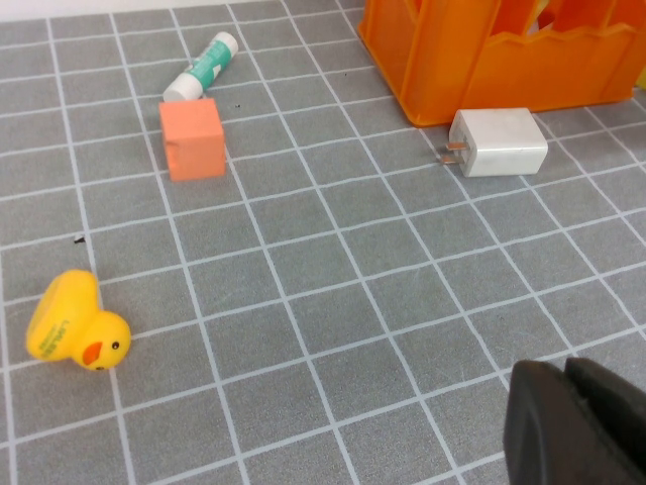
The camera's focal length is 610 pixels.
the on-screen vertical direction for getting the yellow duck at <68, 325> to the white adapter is up
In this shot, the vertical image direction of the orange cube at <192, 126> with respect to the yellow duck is up.
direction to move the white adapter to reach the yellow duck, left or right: left
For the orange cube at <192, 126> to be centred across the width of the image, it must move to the right.
